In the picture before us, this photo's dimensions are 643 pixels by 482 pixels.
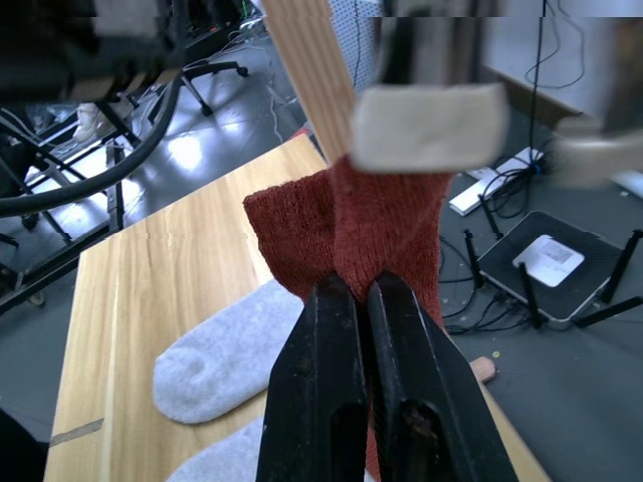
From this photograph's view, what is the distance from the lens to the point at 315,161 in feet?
1.337

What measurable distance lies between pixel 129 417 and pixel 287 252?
0.260 meters

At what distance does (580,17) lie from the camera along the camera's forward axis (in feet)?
2.814

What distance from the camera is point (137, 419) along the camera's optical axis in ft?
0.924

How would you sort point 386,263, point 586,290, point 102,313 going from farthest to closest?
point 586,290 > point 102,313 > point 386,263

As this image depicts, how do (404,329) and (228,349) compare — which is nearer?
(404,329)

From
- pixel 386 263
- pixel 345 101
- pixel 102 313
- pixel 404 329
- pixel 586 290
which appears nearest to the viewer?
pixel 404 329

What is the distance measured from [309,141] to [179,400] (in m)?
0.291

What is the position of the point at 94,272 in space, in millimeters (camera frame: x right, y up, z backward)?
(-243, -31, -415)

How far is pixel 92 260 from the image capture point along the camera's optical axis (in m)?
0.432

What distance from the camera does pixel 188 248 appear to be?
1.275 feet

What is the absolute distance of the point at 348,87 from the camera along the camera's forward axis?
0.312 meters

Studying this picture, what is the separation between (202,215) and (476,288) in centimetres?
73.4

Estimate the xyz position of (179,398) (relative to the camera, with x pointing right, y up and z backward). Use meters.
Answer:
(-0.097, -0.105, -0.266)

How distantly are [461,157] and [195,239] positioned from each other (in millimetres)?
358

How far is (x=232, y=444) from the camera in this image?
237mm

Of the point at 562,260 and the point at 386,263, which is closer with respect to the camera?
the point at 386,263

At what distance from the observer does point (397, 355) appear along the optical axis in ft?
0.209

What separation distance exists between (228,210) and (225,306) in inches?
4.82

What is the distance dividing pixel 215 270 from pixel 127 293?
0.097 metres

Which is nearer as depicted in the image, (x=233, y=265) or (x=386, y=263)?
(x=386, y=263)

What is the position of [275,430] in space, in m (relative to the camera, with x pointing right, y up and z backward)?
(-0.007, -0.028, -0.058)

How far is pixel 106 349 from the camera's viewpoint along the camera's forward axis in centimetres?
33.7
